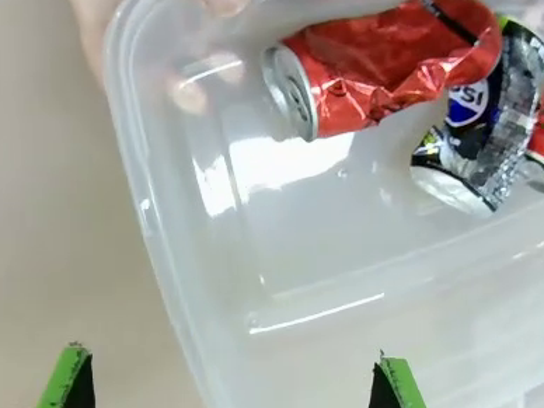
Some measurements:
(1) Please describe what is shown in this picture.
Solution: The picture shows crushed drink cans in a translucent plastic container, with part of a hand at the container's edge and two green-tipped gripper fingers at the bottom of the view.
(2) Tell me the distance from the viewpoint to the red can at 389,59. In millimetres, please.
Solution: Approximately 236 millimetres
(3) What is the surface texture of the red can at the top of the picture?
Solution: Its surface is crumpled and creased, with a shiny metallic finish.
